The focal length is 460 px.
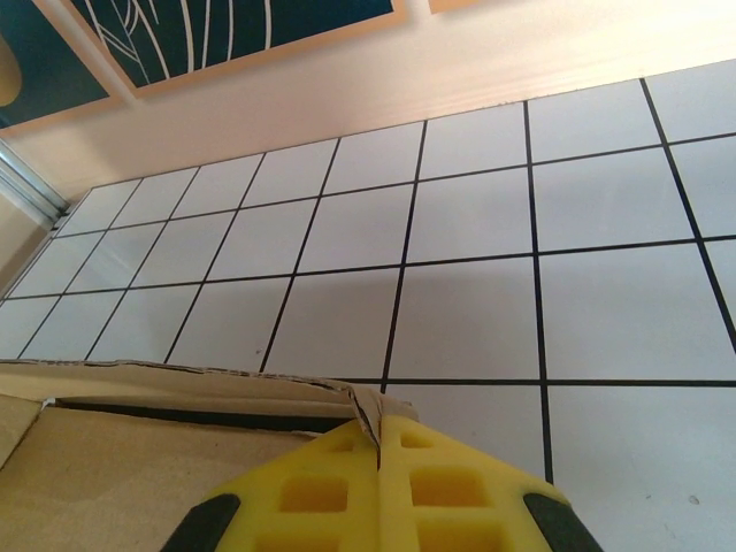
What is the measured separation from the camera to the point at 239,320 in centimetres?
38.6

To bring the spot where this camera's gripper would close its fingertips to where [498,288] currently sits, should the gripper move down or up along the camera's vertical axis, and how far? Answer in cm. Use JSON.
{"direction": "up", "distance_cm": 2.9}

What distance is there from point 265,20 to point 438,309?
0.32 m

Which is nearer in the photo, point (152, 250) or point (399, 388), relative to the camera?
point (399, 388)

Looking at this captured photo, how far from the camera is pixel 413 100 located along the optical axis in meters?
0.46

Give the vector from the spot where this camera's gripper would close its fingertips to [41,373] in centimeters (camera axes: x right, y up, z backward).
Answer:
(-11.0, 0.4, -5.6)

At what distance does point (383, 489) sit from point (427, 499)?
1.1 centimetres

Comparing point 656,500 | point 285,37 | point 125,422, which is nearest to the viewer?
point 125,422

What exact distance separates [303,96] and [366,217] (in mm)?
170

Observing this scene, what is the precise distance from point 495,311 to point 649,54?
280mm

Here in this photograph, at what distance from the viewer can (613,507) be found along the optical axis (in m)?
0.22

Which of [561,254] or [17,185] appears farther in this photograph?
[17,185]

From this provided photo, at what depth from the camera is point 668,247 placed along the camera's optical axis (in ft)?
0.96

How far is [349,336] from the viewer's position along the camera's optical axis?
336mm

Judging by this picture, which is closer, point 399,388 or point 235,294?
point 399,388

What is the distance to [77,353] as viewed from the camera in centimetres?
43.1

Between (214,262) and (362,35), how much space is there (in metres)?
0.26

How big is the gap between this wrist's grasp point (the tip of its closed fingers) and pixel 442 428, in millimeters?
190

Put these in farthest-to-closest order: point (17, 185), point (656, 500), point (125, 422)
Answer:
point (17, 185), point (656, 500), point (125, 422)

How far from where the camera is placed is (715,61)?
38.6cm

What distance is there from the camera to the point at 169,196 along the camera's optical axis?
22.26 inches

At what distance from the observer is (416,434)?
0.08m

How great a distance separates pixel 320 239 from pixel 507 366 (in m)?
0.21

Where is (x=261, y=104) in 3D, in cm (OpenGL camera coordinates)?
(-11.7, 19.5, -49.9)

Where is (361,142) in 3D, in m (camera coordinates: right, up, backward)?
(-0.006, 0.151, -0.493)

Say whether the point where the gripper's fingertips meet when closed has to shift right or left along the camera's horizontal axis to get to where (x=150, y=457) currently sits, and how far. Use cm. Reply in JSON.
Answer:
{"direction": "left", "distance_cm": 7.2}

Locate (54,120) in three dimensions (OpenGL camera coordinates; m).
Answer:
(-0.398, 0.204, -0.571)
